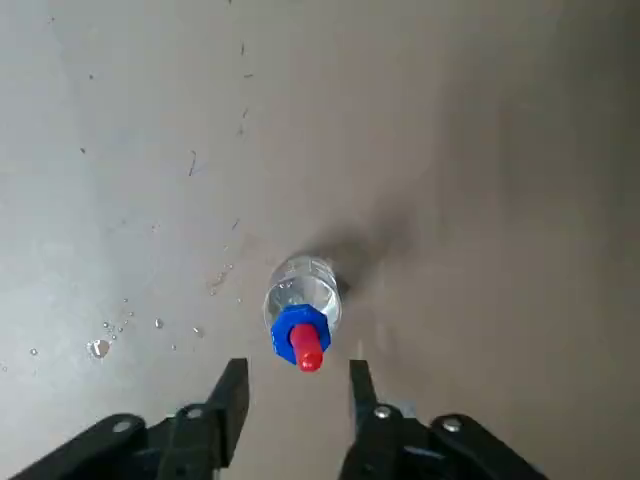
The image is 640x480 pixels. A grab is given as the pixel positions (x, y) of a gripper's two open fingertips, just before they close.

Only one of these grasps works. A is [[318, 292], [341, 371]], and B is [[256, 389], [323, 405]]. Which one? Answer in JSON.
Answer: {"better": "A", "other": "misses"}

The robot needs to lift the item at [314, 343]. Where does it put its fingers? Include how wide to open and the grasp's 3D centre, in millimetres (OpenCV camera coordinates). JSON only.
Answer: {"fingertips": [[265, 331], [342, 334]], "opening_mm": 45, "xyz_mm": [-10, 54, 228]}

